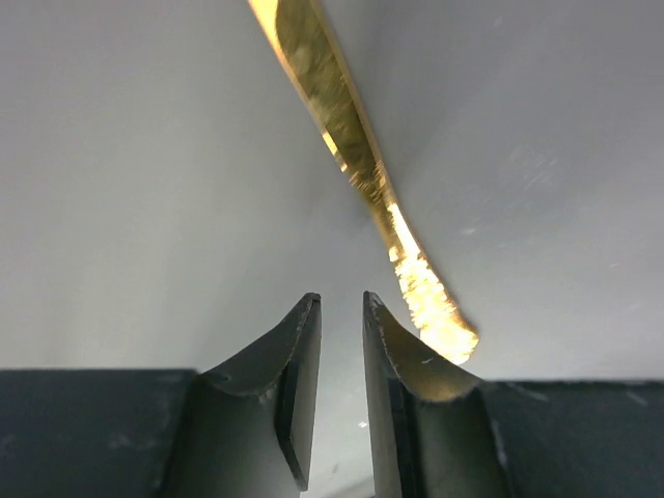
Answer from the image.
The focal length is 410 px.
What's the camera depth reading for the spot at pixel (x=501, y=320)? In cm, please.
Estimated at 18.4 cm.
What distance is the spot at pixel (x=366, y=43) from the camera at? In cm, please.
It's 13.2 cm away.
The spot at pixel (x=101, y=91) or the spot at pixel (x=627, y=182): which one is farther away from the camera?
The spot at pixel (x=101, y=91), I'd say.
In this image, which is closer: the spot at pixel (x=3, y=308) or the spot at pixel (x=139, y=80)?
The spot at pixel (x=139, y=80) is the nearer one.
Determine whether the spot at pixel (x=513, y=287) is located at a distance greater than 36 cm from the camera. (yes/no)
no
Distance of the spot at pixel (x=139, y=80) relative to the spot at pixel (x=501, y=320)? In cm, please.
I'd say 18.2 cm.
